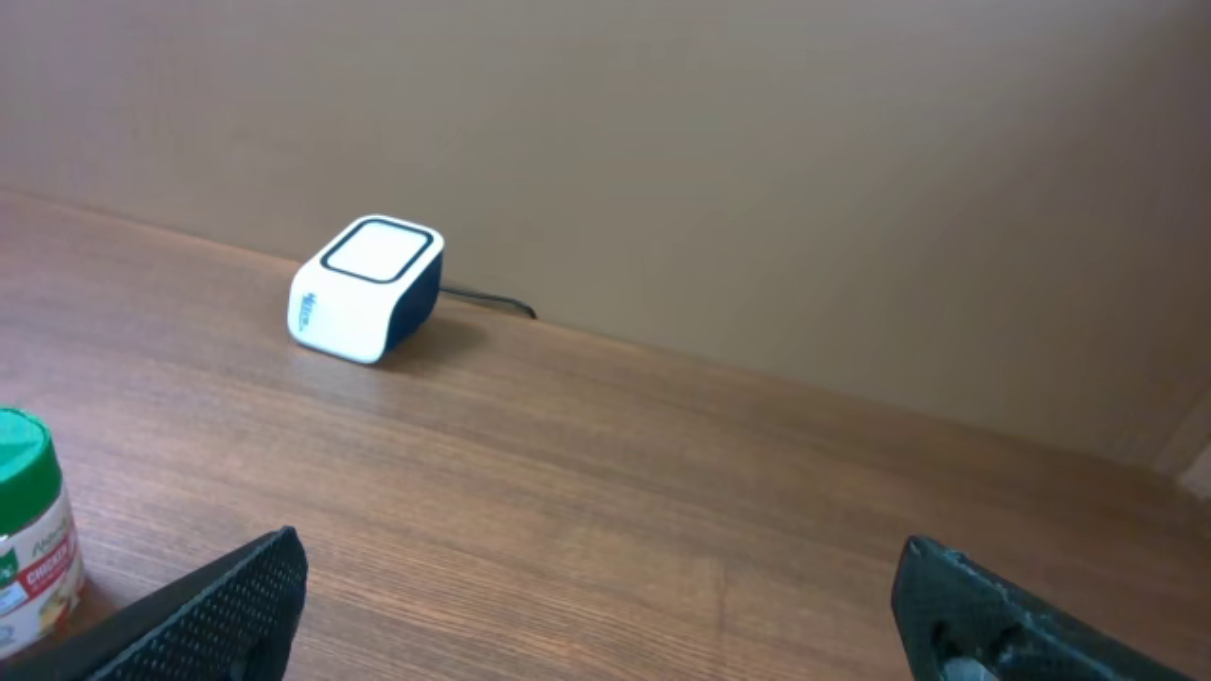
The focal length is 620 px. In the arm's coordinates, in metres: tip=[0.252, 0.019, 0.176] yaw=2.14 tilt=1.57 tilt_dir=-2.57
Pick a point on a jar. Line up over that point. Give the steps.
Jar: pixel (40, 549)
Going straight down, the gripper lands: below the image
Error right in the image ~ -0.196 m
Error up in the image ~ 0.111 m
Image right, in the arm's axes = (cos(yaw), sin(yaw)) = (cos(2.14), sin(2.14)) = (-0.539, 0.842)
Image up, in the arm's axes = (-sin(yaw), cos(yaw)) = (-0.842, -0.539)
Move = error right * image right + error up * image up = -0.196 * (-0.539, 0.842) + 0.111 * (-0.842, -0.539) = (0.012, -0.225) m
Goal = tip + move = (0.252, 0.019) + (0.012, -0.225) = (0.264, -0.206) m
Distance to move = sqrt(0.012**2 + (-0.225)**2) = 0.225 m
Already lined up (within 0.02 m)? 0.225 >= 0.02, so no
